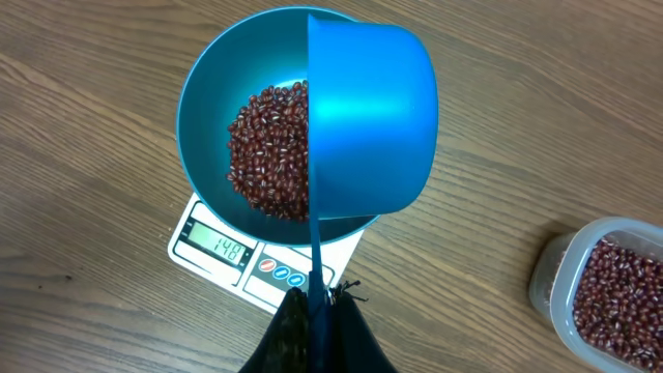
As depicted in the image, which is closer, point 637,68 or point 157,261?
point 157,261

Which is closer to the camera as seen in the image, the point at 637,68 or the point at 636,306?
the point at 636,306

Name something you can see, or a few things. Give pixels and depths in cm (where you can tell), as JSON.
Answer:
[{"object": "bowl", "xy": [212, 114], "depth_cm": 26.6}, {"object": "scoop", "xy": [369, 114]}]

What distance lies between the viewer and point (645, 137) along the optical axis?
340mm

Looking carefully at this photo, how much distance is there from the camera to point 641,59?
1.139ft

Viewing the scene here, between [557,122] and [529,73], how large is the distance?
0.058 m

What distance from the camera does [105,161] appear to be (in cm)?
32.7

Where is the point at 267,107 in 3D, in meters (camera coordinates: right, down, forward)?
(-0.051, -0.065, 0.283)

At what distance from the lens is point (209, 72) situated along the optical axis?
0.244 m

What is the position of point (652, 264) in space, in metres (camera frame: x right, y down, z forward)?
(0.286, 0.071, 0.295)

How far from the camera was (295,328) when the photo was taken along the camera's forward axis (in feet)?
0.232

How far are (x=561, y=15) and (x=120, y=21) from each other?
1.502 feet

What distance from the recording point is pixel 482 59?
34.3 cm

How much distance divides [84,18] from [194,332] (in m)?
0.333

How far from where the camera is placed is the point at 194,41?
0.339m

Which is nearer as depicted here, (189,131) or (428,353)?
(189,131)

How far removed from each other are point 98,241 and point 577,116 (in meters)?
0.492

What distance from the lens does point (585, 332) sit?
0.946 ft
